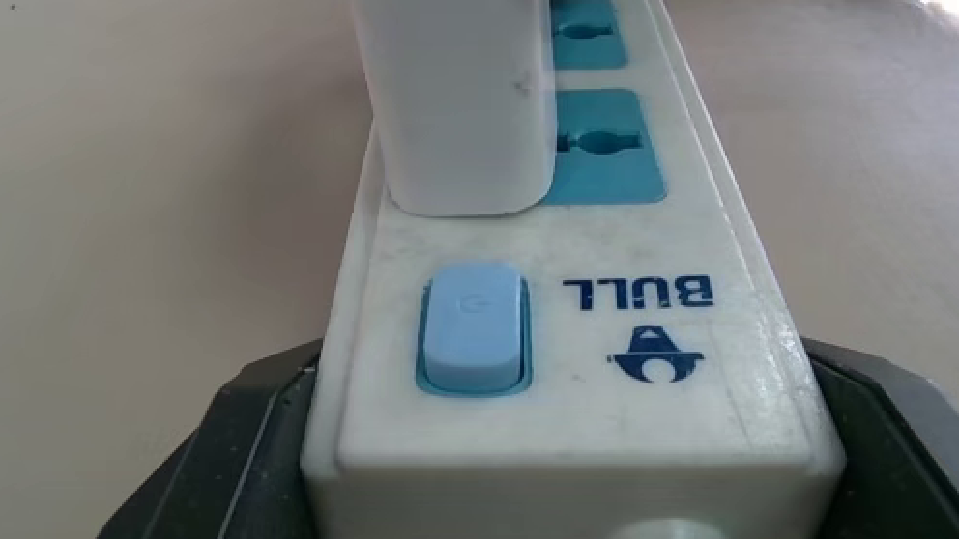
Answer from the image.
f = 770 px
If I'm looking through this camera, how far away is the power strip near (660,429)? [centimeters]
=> 8.0 centimeters
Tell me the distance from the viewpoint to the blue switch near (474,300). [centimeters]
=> 9.1 centimeters
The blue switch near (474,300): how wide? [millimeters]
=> 12 millimeters
